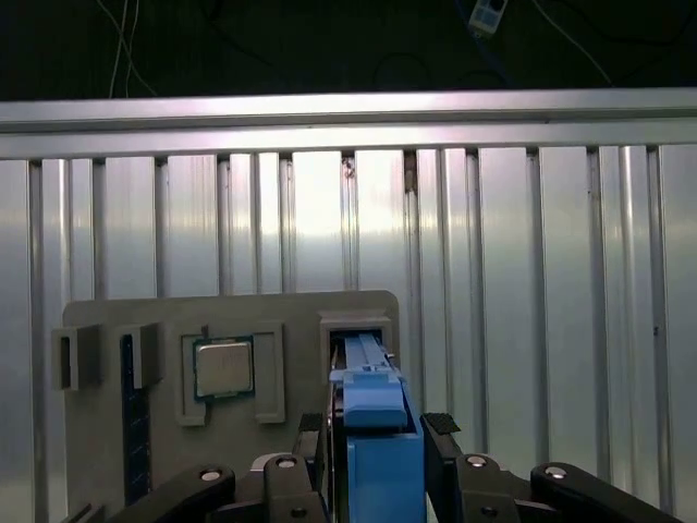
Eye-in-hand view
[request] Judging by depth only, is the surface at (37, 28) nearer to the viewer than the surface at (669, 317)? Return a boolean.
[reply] False
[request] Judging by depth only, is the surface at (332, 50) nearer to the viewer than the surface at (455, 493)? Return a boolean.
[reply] False
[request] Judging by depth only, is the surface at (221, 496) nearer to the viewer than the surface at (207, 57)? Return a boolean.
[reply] True
